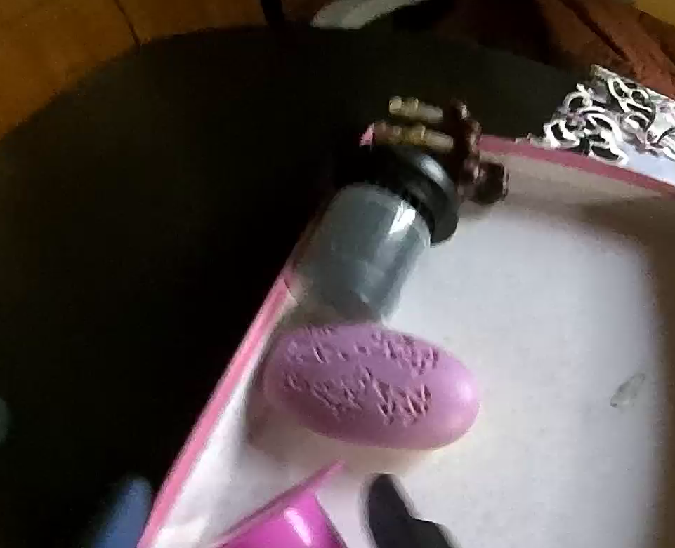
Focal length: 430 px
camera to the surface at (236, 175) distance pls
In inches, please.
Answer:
around 10.4 in
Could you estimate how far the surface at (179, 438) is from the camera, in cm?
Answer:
around 15.3 cm
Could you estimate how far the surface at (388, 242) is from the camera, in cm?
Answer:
around 15.4 cm
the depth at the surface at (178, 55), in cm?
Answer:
around 49.7 cm
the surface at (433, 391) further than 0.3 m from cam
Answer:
no
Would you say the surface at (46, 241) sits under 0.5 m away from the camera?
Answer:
yes
